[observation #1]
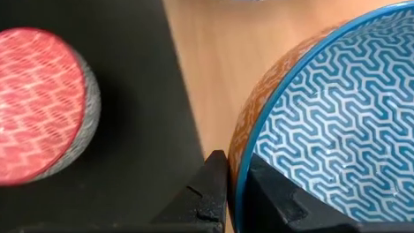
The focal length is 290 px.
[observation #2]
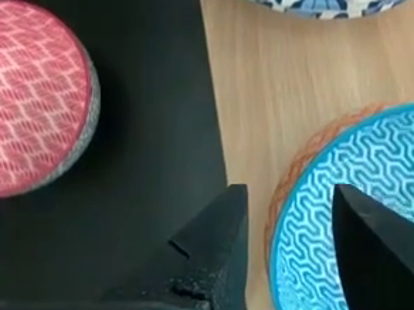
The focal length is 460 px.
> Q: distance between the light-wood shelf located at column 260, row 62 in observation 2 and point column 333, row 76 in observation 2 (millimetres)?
44 mm.
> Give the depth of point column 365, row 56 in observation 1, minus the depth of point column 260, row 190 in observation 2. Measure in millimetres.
-139 mm.
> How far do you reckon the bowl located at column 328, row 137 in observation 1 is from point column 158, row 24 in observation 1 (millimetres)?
197 mm.
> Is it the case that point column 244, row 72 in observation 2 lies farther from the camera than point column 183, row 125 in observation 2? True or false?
False.
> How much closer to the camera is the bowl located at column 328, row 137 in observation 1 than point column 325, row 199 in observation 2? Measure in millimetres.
86 mm.
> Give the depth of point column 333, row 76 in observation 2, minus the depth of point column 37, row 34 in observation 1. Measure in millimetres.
37 mm.
